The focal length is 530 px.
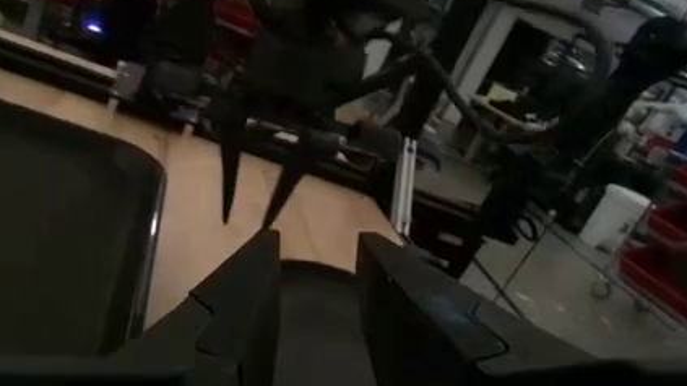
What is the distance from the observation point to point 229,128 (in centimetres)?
36.8

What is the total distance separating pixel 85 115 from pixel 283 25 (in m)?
0.378

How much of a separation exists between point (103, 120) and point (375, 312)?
0.631m

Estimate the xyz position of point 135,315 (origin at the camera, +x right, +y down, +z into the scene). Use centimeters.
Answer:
(-13.1, 7.8, 32.2)

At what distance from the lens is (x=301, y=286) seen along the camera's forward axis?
0.470m

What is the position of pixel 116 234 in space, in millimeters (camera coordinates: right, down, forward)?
(-189, 35, 419)

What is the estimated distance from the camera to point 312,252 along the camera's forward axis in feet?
1.875

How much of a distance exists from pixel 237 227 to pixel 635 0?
5.531 metres

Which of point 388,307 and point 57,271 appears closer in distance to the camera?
point 388,307

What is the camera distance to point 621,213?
401.9cm

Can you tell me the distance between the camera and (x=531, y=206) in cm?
92.8

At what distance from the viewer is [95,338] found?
0.311 metres

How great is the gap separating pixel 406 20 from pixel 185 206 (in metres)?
0.300

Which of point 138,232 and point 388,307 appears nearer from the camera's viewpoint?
point 388,307

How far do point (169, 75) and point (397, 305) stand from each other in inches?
12.18

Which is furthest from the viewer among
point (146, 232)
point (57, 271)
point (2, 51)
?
point (2, 51)

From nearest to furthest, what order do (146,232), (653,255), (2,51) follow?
(146,232)
(2,51)
(653,255)

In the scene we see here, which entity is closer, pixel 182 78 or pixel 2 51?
pixel 182 78

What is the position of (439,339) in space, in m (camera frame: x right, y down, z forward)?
(0.012, 0.019, 0.070)

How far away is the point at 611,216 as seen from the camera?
405.6cm

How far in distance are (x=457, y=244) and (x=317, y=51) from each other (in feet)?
2.043

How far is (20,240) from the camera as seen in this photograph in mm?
353

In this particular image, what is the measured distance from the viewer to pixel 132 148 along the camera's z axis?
1.766 feet
